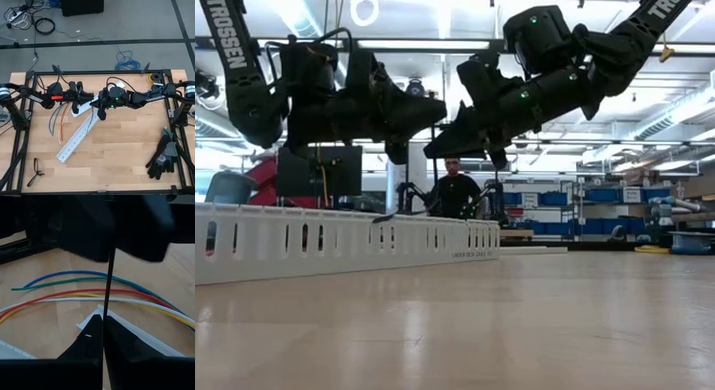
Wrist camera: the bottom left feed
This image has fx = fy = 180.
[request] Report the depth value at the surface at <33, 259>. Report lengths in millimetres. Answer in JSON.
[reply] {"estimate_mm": 432}
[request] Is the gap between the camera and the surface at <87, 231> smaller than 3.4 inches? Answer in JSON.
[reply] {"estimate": true}
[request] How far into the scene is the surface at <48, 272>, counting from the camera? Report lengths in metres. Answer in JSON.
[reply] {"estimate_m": 0.383}
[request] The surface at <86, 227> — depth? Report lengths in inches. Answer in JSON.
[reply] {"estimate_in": 2.6}
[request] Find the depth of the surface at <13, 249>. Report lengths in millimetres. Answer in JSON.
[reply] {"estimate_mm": 447}
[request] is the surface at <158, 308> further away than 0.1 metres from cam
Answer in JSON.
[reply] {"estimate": true}
